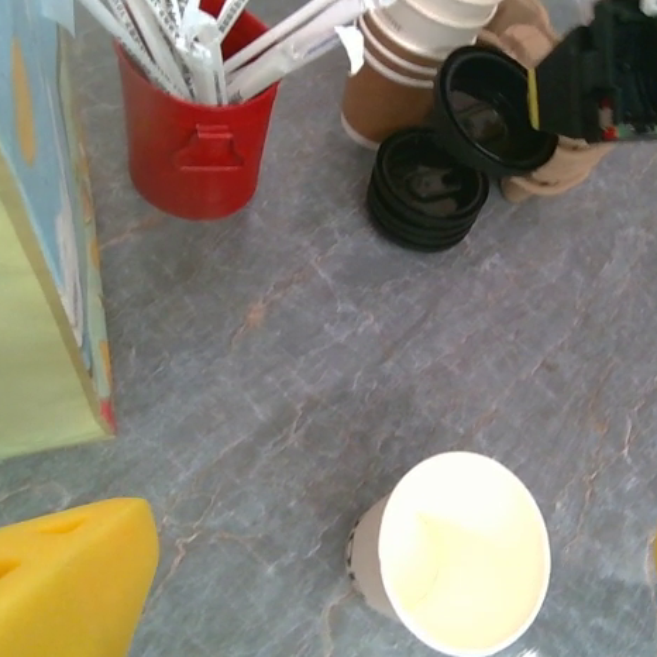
(1) The round black lid at (x=481, y=110) - up or down from the gripper axis in the wrist image?
Solution: For the jaws to point directly at the round black lid at (x=481, y=110), the camera frame direction is up.
(2) Work out how far the round black lid at (x=481, y=110) is from the camera's viewpoint. (Unit: cm)
Solution: From where the picture was taken, the round black lid at (x=481, y=110) is about 35.7cm away.
(3) left/right distance from the fingertips to the round black lid at (x=481, y=110)
(Unit: cm)
Solution: With respect to the gripper tips, the lateral displacement of the round black lid at (x=481, y=110) is 4.8cm to the right.
